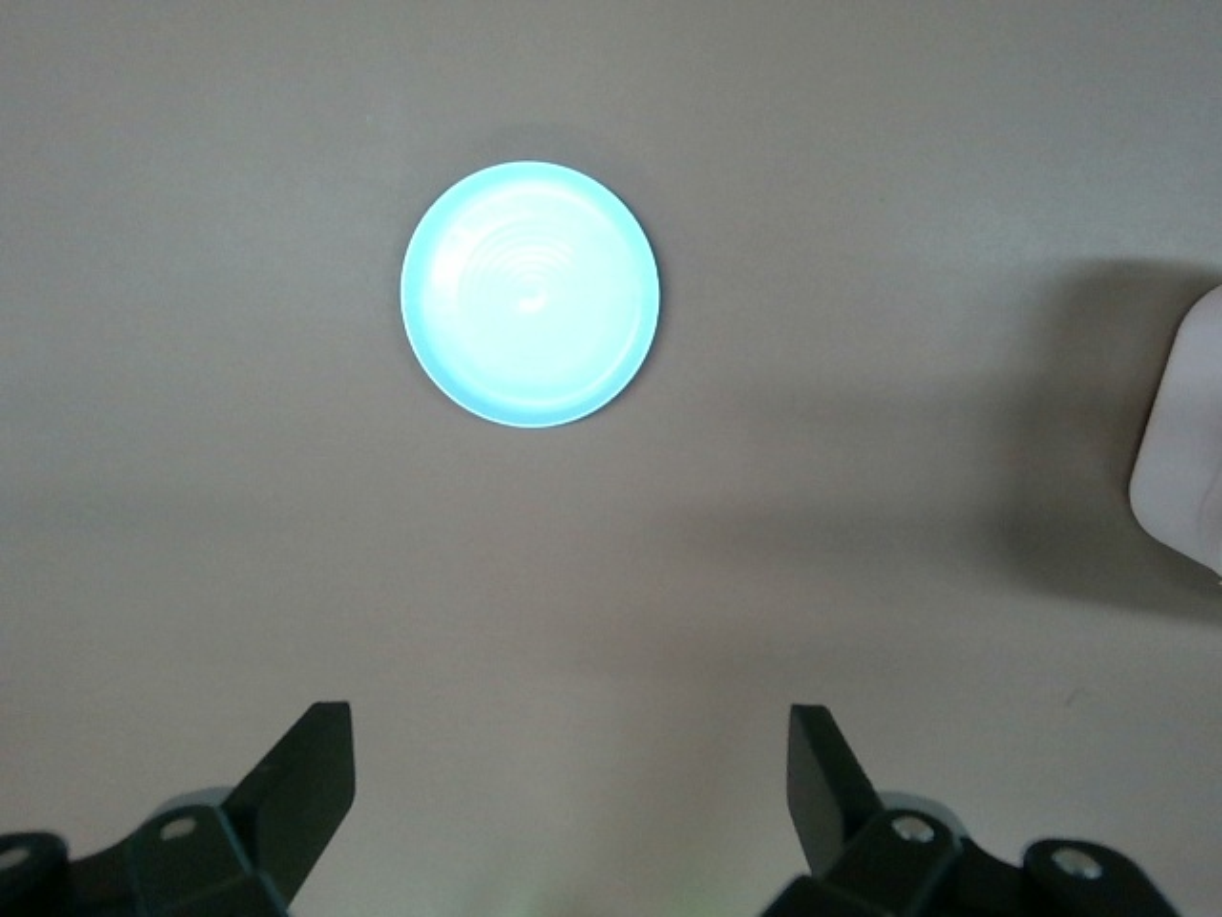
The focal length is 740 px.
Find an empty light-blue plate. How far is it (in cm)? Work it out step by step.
Pixel: (531, 293)
Edges: (529, 163), (529, 426)
Apparent size = 426 - 163 = 263 px
Actual size ≈ 18.7 cm
Depth = focal length · actual size / apparent size = 740 · 18.7 / 263 = 52.6 cm
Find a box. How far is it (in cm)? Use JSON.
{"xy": [1188, 459], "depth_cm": 47.7}
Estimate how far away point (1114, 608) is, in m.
0.58
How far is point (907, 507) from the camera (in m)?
0.57
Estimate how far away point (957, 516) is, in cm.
56.8
